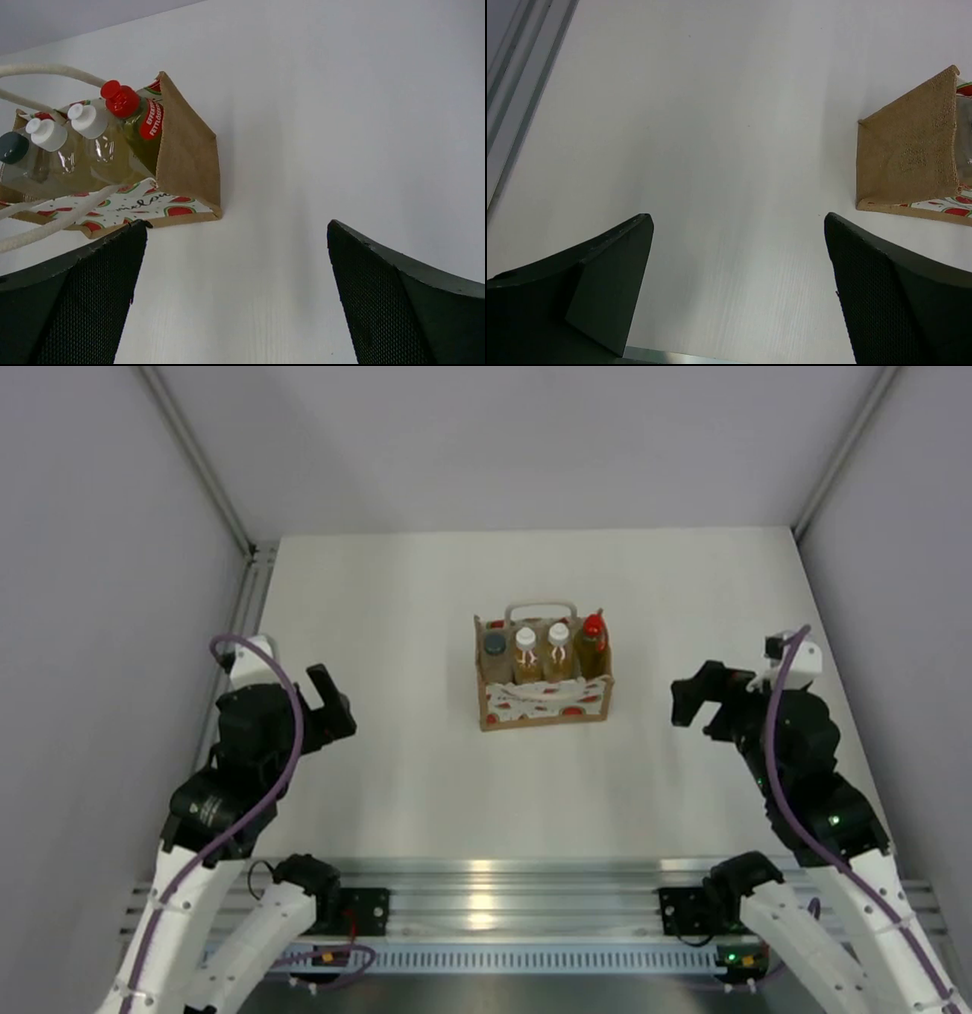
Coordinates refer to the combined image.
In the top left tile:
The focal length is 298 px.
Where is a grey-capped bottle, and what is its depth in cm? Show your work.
Pixel: (11, 148)
Edges: (3, 185), (48, 156)
Apparent size = √((48 - 3)² + (185 - 156)²) = 54 px
Real size ≈ 5.9 cm
Depth = focal length × real size / apparent size = 298 × 5.9 / 54 = 32.6 cm
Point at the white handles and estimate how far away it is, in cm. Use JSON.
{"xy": [45, 72], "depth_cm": 25.4}
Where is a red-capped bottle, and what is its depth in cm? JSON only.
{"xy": [132, 114], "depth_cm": 28.0}
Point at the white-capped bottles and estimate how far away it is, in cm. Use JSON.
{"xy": [87, 121], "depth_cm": 29.3}
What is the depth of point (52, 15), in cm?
63.2
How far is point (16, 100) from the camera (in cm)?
30.8
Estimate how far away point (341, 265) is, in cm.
12.8
